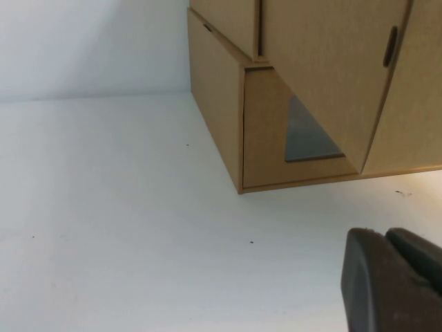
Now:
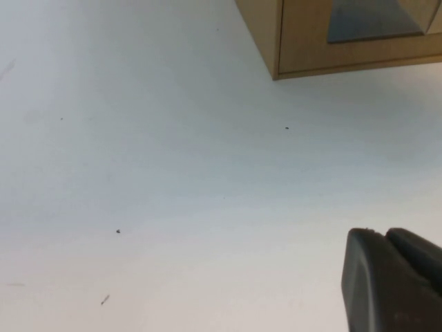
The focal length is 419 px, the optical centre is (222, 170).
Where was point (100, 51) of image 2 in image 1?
[77, 167]
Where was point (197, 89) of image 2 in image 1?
[168, 203]
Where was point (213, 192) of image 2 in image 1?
[181, 309]
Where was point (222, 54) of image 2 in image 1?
[191, 169]
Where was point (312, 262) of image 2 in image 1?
out of view
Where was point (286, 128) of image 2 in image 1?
[251, 242]
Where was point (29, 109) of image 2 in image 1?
[4, 226]
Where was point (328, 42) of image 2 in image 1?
[286, 161]
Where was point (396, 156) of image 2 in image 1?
hidden
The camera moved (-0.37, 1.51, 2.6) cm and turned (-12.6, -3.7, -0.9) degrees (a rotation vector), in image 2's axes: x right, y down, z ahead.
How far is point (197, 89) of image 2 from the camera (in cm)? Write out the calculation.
Match in image 1: (168, 203)
Lens distortion: small
With the camera's turn undone = (168, 203) rotated by (12.6, 3.7, 0.9) degrees = (195, 110)
Shift in y = 110 - 89 = 21 px
Pixels from centre = 110 - 170 = -60 px
Depth = (focal length × move down - pixels from centre × move ahead) / shift = (419 × 1.51 - (-60) × 2.6) / 21 = (632.69 - (-156)) / 21 = 788.69 / 21 = 37.6 cm
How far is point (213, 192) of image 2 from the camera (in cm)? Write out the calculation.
Match in image 1: (181, 309)
Lens distortion: small
With the camera's turn undone = (181, 309) rotated by (12.6, 3.7, 0.9) degrees = (208, 211)
Shift in y = 211 - 192 = 19 px
Pixels from centre = 211 - 170 = 41 px
Depth = (focal length × move down - pixels from centre × move ahead) / shift = (419 × 1.51 - 41 × 2.6) / 19 = (632.69 - 106.6) / 19 = 526.09 / 19 = 27.7 cm
